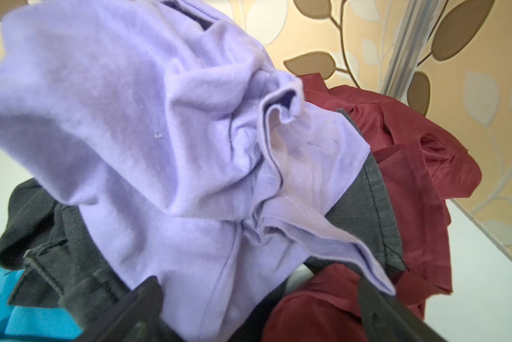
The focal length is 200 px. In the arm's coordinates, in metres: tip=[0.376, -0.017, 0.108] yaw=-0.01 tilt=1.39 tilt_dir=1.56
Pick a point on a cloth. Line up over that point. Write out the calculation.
Cloth: pixel (143, 106)
Where the gripper would land: (257, 312)
Error right in the picture ≈ -0.048 m
Error up in the picture ≈ 0.044 m
Picture right, in the arm's axes = (cos(yaw), sin(yaw)) = (cos(-0.01), sin(-0.01)) = (1.000, -0.010)
Picture up, in the arm's axes = (-sin(yaw), cos(yaw)) = (0.010, 1.000)
Move = error right × picture right + error up × picture up = -0.048 × (1.000, -0.010) + 0.044 × (0.010, 1.000) = (-0.048, 0.044) m
Target = tip + move = (0.376, -0.017) + (-0.048, 0.044) = (0.328, 0.027) m
Length of the move = √((-0.048)² + 0.044²) = 0.065 m
Lined up to begin with (within 0.02 m)? 0.065 ≥ 0.02, so no
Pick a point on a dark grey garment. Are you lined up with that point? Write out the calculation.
Dark grey garment: pixel (362, 214)
Where the gripper would land: (257, 312)
Error right in the picture ≈ 0.101 m
Error up in the picture ≈ 0.084 m
Picture right, in the arm's axes = (cos(yaw), sin(yaw)) = (cos(-0.01), sin(-0.01)) = (1.000, -0.010)
Picture up, in the arm's axes = (-sin(yaw), cos(yaw)) = (0.010, 1.000)
Move = error right × picture right + error up × picture up = 0.101 × (1.000, -0.010) + 0.084 × (0.010, 1.000) = (0.102, 0.083) m
Target = tip + move = (0.376, -0.017) + (0.102, 0.083) = (0.478, 0.066) m
Length of the move = √(0.102² + 0.083²) = 0.132 m
Lined up (within 0.02 m)? 0.132 ≥ 0.02, so no
